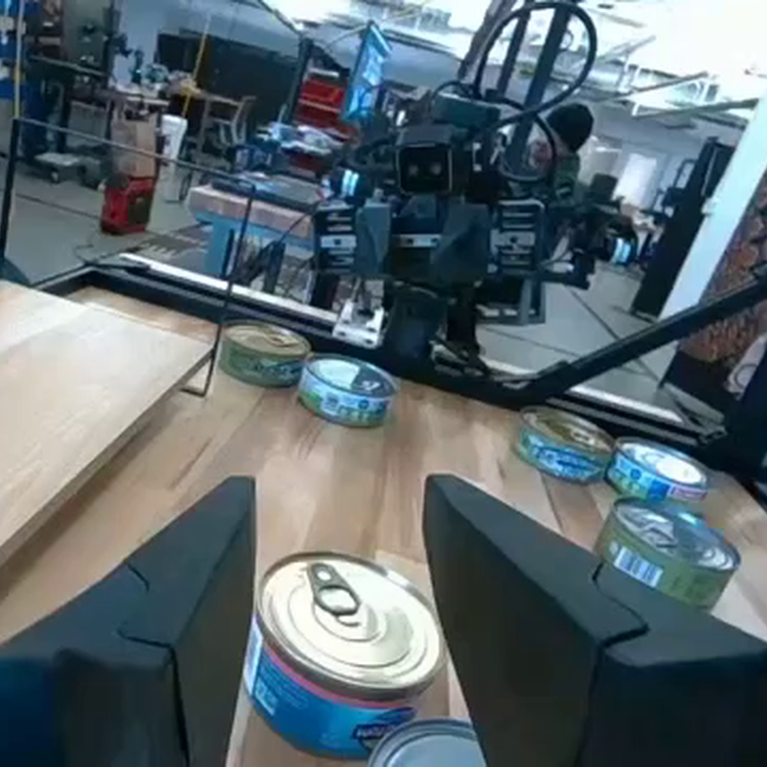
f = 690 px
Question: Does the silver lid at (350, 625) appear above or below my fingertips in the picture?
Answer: below

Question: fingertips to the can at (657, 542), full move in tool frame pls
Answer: 0.239m to the right; 0.199m down; 0.304m forward

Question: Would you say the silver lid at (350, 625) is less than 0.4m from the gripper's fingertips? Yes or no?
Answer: yes

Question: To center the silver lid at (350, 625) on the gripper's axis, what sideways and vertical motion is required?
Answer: 0.016m to the right; 0.137m down

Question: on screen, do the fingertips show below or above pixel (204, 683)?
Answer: above

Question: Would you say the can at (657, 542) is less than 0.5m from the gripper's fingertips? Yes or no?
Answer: yes

